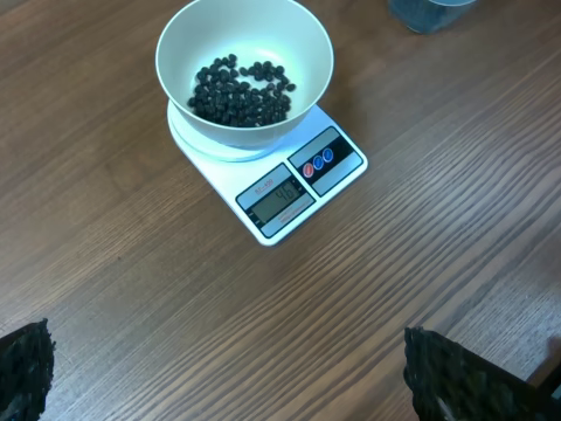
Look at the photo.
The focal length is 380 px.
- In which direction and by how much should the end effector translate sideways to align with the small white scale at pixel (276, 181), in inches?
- right 1.6 in
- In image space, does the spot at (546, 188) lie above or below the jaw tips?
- above
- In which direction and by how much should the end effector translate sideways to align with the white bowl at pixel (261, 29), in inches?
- right 1.0 in
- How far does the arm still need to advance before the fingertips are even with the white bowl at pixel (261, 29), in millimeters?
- 384 mm
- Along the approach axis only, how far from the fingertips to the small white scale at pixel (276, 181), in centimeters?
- 30.0 cm
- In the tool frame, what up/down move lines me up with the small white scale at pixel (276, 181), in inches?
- down 2.9 in
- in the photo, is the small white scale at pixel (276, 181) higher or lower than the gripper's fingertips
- higher
